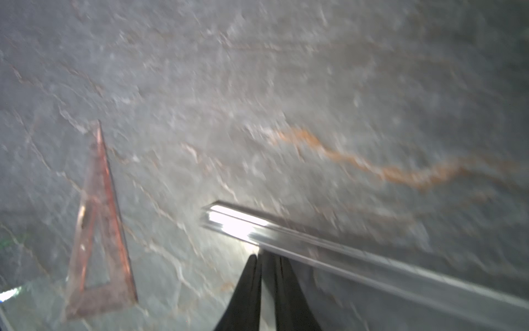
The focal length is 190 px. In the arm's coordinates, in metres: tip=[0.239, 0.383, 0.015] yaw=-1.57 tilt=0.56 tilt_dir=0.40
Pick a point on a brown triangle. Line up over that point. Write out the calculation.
Brown triangle: pixel (113, 295)
Spot straight below the gripper: (267, 264)
Gap right in the image ≈ -0.105 m
Gap up in the image ≈ -0.031 m
Image right, in the arm's axes = (cos(yaw), sin(yaw)) = (cos(-1.57), sin(-1.57)) = (0.001, -1.000)
Image up, in the arm's axes = (-sin(yaw), cos(yaw)) = (1.000, 0.001)
Move = gap right · image right + gap up · image up = -0.105 · (0.001, -1.000) + (-0.031) · (1.000, 0.001) = (-0.031, 0.105) m
Target = tip + move = (0.239, 0.383) + (-0.031, 0.105) = (0.208, 0.488) m
Distance to move = √((-0.031)² + 0.105²) = 0.109 m
Lined up already (within 0.02 m)? 0.109 ≥ 0.02, so no
